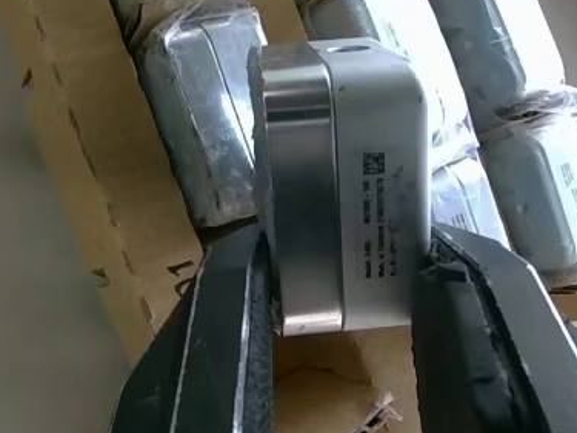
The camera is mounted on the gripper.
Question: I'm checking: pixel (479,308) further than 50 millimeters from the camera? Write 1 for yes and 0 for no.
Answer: 1

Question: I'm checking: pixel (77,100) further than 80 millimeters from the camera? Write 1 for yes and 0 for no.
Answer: 1

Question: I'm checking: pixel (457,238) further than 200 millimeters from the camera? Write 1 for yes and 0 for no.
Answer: 0

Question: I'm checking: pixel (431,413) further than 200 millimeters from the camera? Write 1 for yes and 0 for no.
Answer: 0

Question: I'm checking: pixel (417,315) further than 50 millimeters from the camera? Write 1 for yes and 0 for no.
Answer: 1

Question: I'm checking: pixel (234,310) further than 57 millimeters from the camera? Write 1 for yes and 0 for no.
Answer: 1

